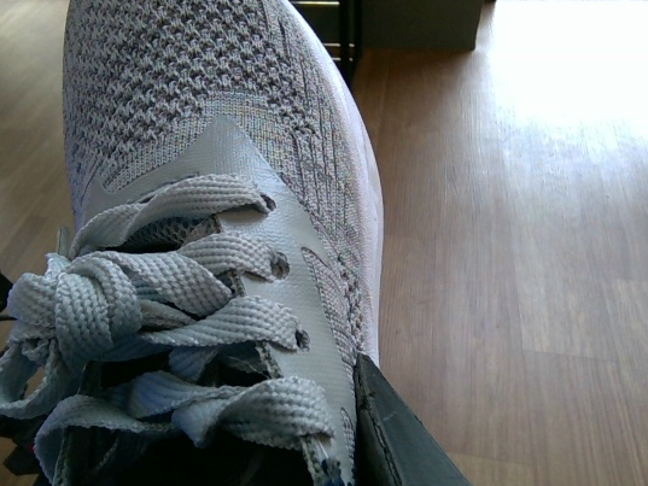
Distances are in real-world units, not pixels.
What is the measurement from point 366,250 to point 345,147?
26mm

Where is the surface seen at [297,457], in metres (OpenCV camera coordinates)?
(-0.004, 0.029, 0.062)

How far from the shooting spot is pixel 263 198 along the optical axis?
9.1 centimetres

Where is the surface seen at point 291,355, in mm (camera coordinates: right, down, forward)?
(-5, 17, 71)

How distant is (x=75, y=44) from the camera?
13.5 cm

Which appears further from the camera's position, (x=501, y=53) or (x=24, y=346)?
(x=501, y=53)

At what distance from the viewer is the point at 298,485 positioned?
0.06 m

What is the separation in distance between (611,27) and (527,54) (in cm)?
23.0

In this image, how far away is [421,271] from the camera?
2.318 feet

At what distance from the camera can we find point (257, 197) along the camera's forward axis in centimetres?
8.7

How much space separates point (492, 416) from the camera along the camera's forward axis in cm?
56.5

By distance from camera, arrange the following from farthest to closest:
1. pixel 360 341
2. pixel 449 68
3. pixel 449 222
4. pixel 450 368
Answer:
1. pixel 449 68
2. pixel 449 222
3. pixel 450 368
4. pixel 360 341

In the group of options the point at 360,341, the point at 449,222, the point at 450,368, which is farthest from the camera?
the point at 449,222

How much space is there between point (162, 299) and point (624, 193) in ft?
2.98

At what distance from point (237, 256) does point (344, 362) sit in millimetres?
24

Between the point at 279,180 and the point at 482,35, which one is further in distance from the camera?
the point at 482,35

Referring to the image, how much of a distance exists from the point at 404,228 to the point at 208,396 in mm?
712

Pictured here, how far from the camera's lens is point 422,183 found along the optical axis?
0.83 m

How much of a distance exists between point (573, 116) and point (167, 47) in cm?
100.7

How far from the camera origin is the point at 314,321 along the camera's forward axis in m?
0.08

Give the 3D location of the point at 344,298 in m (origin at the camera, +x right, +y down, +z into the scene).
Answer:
(0.004, 0.011, 0.092)

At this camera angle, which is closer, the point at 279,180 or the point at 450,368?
the point at 279,180

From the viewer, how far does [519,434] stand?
21.69 inches
